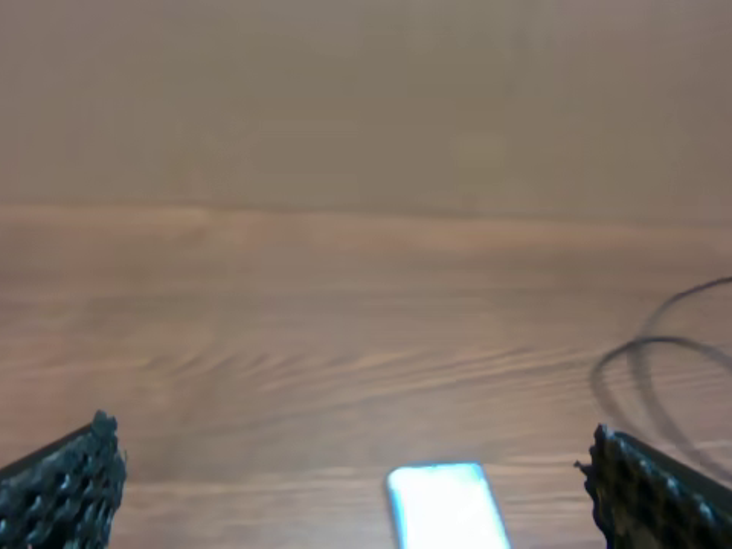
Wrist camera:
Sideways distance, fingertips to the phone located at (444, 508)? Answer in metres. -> Just about 0.065 metres to the right.
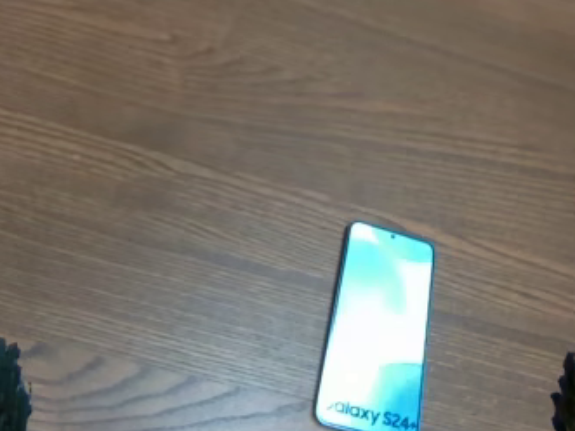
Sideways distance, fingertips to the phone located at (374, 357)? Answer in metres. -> Just about 0.057 metres to the right.
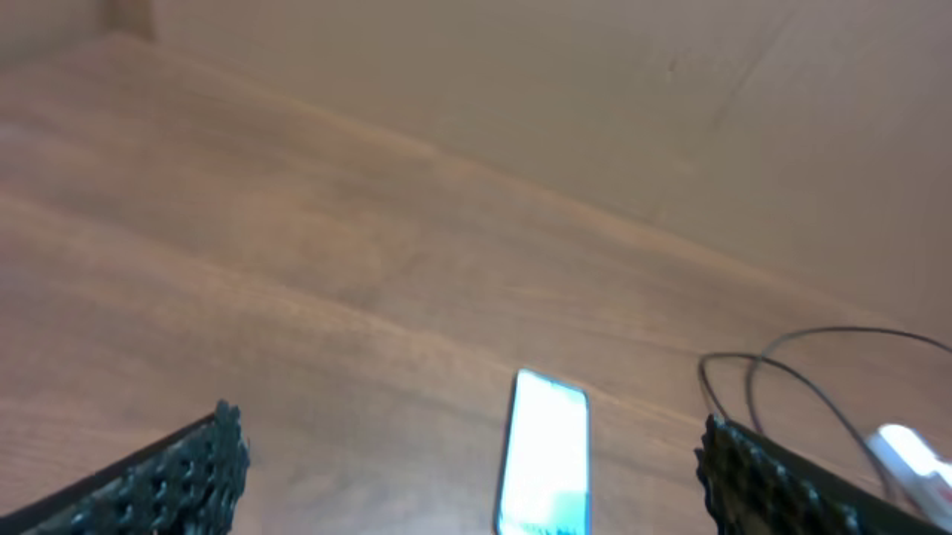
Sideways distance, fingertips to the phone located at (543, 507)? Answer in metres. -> Just about 0.053 metres to the right.
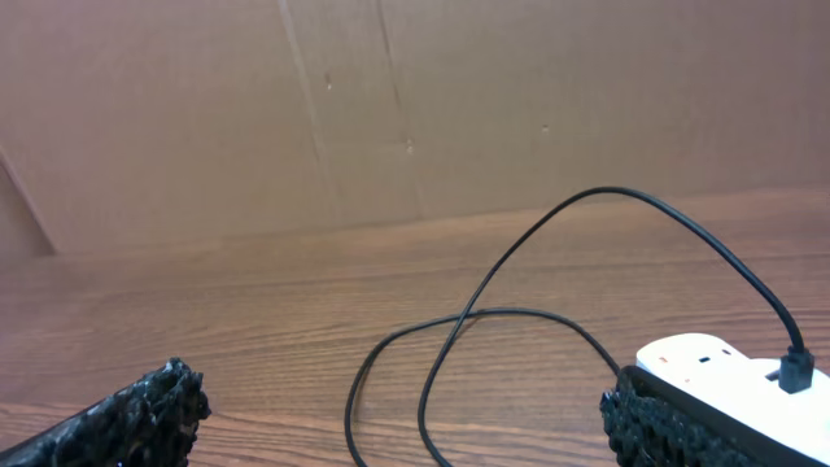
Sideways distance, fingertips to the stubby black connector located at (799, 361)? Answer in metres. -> Just about 0.205 metres to the right.
